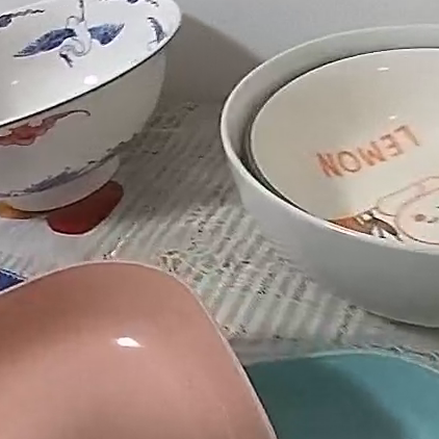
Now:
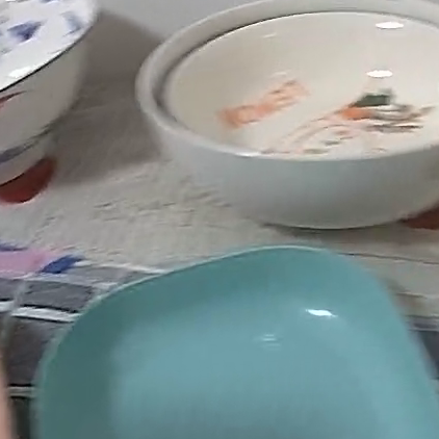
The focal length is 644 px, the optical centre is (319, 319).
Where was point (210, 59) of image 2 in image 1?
[311, 92]
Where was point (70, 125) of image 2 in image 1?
[143, 147]
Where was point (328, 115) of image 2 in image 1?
out of view
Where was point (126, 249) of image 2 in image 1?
hidden
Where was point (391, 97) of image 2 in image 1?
out of view
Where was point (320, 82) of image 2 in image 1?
out of view
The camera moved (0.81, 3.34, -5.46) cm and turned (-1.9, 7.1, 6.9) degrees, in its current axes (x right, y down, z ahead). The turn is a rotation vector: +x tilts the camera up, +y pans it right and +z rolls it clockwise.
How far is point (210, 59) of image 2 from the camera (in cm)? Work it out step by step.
Match in image 1: (311, 92)
Lens distortion: too large to triangulate
Depth by eye ≈ 35.4 cm
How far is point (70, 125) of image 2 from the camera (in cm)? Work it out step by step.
Match in image 1: (143, 147)
Lens distortion: too large to triangulate
Depth by eye ≈ 41.2 cm
